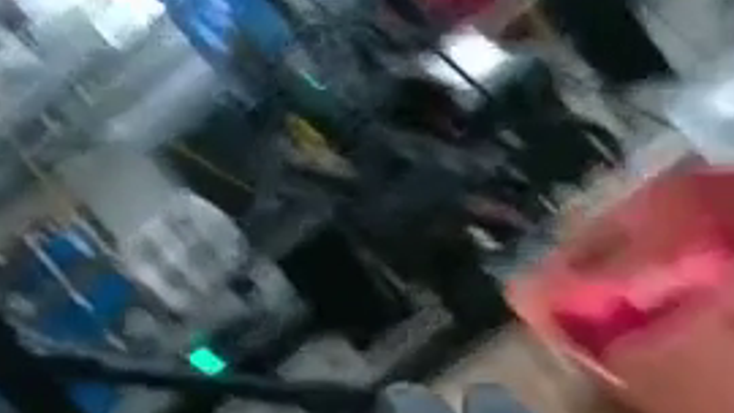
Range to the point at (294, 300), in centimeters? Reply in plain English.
In this image, the depth of the point at (294, 300) is roughly 115 cm.
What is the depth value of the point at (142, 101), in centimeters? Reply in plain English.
In camera coordinates, the point at (142, 101) has a depth of 458 cm.
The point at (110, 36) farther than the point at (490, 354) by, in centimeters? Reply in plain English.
The additional distance from the camera to the point at (110, 36), beyond the point at (490, 354), is 382 cm.
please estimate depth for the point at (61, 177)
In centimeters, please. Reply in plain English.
The distance from the camera to the point at (61, 177) is 450 cm.
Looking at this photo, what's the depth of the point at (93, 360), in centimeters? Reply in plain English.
From the viewpoint of this photo, the point at (93, 360) is 77 cm away.
